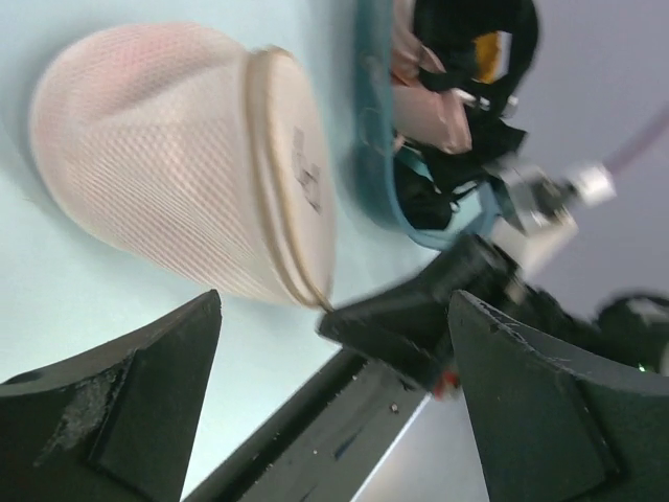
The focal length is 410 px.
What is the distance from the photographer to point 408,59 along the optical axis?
15.95 inches

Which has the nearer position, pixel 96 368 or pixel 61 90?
pixel 96 368

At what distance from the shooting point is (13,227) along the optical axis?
0.830ft

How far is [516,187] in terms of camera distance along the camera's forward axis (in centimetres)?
24.4

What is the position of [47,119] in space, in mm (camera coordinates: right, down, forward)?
(-172, -79, 239)

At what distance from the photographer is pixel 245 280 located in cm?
24.9

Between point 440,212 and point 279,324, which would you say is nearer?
point 279,324

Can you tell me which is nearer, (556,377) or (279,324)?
(556,377)

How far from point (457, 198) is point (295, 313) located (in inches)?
9.21

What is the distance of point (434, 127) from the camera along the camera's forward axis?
0.420 meters

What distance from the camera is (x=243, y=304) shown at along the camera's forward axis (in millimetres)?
373

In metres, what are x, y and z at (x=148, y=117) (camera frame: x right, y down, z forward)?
(-0.101, -0.073, 0.217)

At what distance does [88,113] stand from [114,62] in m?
0.035

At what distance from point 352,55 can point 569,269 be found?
55.3 centimetres

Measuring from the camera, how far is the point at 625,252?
671mm

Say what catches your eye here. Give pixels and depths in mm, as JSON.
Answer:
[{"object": "bag", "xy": [179, 178], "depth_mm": 217}]

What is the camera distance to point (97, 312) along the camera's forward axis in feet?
0.943

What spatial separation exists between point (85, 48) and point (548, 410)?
29.6 cm
